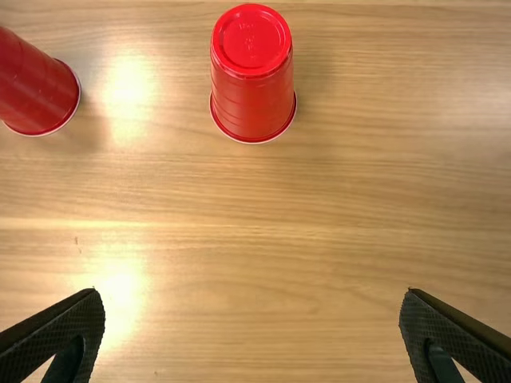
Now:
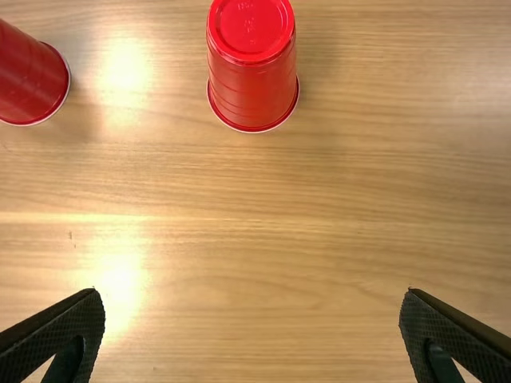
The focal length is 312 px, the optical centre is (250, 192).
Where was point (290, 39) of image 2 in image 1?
[287, 56]
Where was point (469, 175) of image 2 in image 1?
[458, 184]
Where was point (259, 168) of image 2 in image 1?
[259, 177]
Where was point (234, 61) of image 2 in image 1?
[235, 75]
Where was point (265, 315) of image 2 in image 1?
[264, 319]
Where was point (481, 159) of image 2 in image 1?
[470, 169]
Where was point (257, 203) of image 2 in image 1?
[257, 211]
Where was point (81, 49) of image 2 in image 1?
[92, 65]
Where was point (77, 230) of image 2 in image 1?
[82, 235]
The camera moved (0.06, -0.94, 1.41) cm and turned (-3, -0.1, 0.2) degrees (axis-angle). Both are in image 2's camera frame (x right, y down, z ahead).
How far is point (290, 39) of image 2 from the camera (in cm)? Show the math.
Same point in image 1: (287, 56)
Lens distortion: small
Without the rotation = (287, 56) rotated by (3, 0.1, -0.2) degrees = (288, 36)
Shift in y = 36 - 39 = -3 px, too small to triangulate
Depth ≈ 21.6 cm
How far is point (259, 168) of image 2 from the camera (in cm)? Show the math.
Same point in image 1: (259, 177)
Lens distortion: small
Without the rotation = (259, 177) rotated by (3, 0.1, -0.2) degrees = (260, 161)
Shift in y = 161 - 168 = -7 px, too small to triangulate
Depth ≈ 32.3 cm
